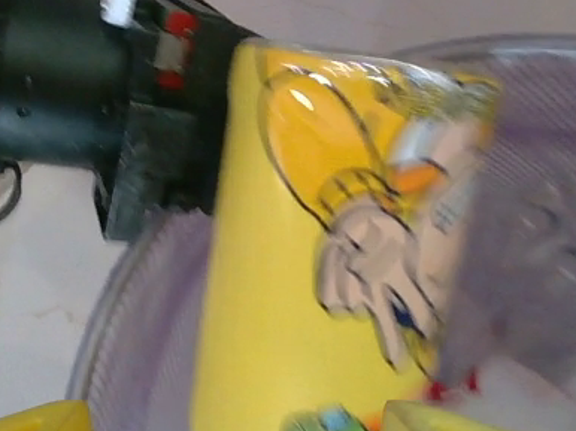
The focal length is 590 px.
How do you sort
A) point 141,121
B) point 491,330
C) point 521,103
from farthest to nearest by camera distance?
point 491,330 > point 521,103 > point 141,121

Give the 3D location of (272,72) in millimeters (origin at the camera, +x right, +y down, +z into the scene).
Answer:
(-4, -31, 129)

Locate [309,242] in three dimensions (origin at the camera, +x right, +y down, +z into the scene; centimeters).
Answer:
(0.5, 0.6, 13.4)

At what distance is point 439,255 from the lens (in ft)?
0.467

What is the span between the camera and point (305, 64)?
12.8 centimetres

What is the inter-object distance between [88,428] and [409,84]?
9.4 cm

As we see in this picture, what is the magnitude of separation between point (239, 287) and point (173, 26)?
0.230 ft

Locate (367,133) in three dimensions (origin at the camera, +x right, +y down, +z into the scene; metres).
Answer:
(0.017, -0.018, 0.130)

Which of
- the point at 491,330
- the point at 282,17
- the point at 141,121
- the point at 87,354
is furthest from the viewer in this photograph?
the point at 282,17

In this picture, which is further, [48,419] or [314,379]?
[314,379]

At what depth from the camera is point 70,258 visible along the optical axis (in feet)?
1.808

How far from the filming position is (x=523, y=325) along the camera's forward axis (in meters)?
0.254

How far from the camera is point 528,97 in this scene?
0.217m

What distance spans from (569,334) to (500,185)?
2.56 inches

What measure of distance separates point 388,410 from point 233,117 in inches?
3.11

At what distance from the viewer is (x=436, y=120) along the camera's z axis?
0.437 ft

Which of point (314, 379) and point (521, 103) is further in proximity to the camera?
point (521, 103)

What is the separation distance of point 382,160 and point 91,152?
0.291 ft

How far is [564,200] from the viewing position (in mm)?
236

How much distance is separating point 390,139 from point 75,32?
9.4cm

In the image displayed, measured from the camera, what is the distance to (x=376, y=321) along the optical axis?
0.462 feet

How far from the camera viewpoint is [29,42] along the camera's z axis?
0.156m

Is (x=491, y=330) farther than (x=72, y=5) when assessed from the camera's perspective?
Yes
